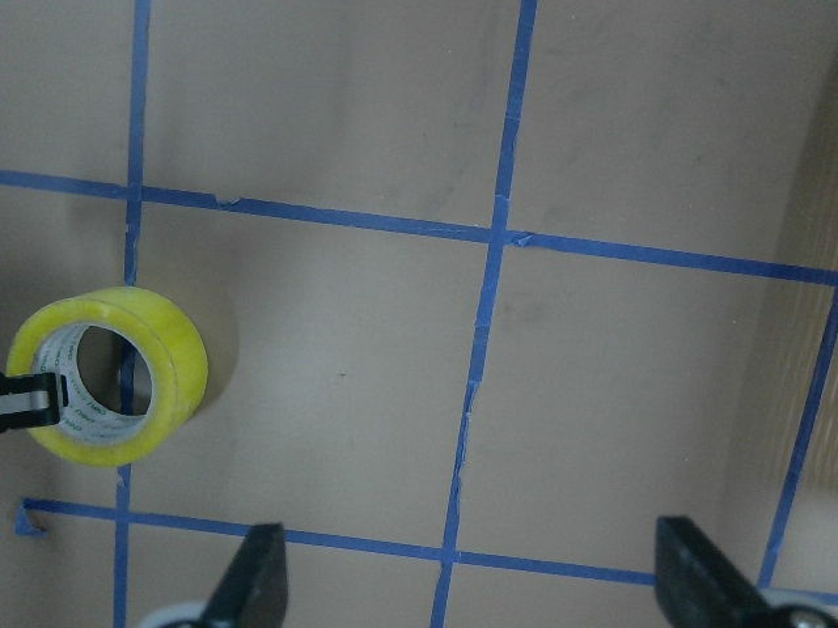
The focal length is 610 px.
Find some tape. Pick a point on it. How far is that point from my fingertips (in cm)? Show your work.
Where the fingertips would meet: pixel (467, 534), depth ≈ 16.0 cm
Tape: pixel (94, 435), depth ≈ 40.5 cm
Forward = object depth − fingertip depth = 40.5 − 16.0 = 24.5 cm
Right of the fingertips ≈ -23.0 cm
Down from the fingertips ≈ 2.2 cm
Distance = √(forward² + right² + down²) = √(24.5² + (-23.0)² + 2.2²) = 33.7 cm
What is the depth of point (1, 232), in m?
0.41
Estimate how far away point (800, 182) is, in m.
0.40
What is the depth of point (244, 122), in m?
0.40
